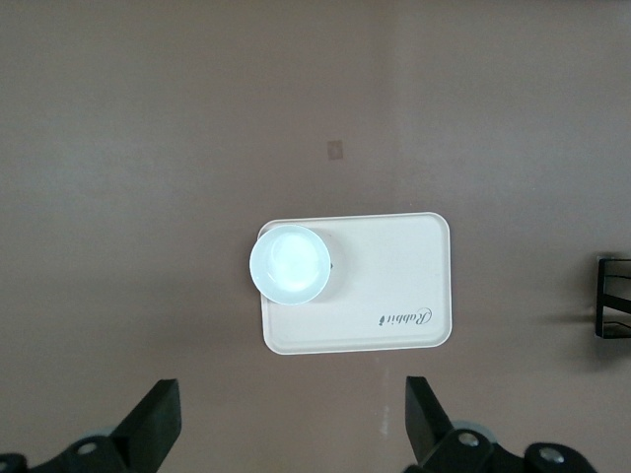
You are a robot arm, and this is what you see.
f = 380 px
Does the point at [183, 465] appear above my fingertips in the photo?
No.

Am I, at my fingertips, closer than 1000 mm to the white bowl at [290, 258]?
Yes.

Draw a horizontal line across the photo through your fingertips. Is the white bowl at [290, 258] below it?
No.

